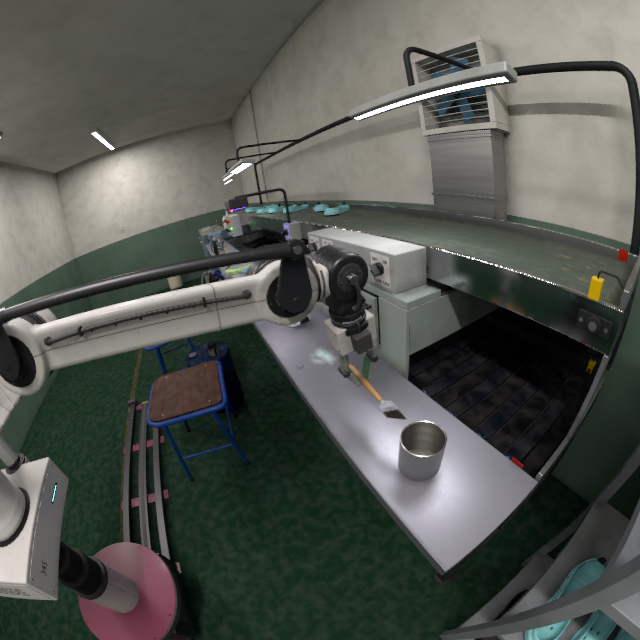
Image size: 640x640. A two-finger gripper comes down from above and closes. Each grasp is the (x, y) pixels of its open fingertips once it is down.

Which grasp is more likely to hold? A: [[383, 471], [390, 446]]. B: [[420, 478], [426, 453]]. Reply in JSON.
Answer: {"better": "B", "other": "misses"}

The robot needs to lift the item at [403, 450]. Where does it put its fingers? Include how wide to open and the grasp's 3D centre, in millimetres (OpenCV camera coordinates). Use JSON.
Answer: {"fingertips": [[395, 455], [444, 463]], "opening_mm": 90, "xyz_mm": [173, 243, 445]}

